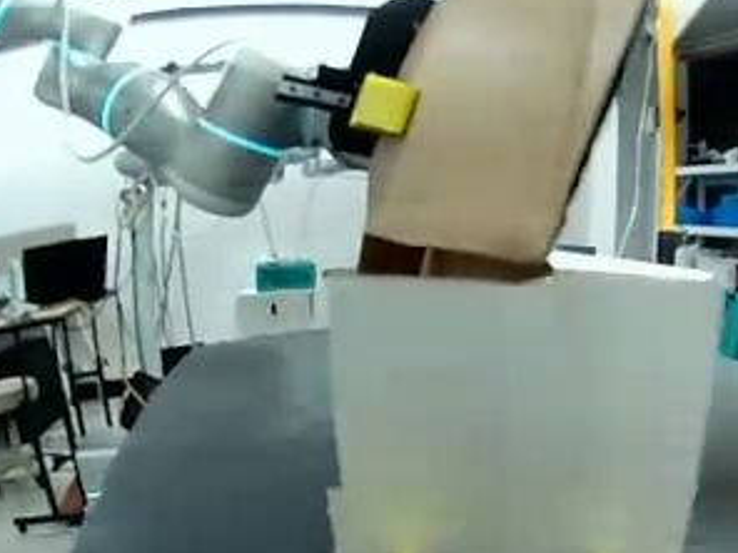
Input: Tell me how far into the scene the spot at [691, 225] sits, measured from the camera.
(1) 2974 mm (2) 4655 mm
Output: (1)
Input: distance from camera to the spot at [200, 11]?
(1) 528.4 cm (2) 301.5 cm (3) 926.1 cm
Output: (2)
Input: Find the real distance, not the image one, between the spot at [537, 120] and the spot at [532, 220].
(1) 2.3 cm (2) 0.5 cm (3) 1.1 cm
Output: (1)
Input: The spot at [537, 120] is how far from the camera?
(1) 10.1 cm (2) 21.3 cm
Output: (1)
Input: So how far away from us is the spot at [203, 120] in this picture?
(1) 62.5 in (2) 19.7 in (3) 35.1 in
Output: (2)
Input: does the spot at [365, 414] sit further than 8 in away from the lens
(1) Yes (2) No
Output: (2)
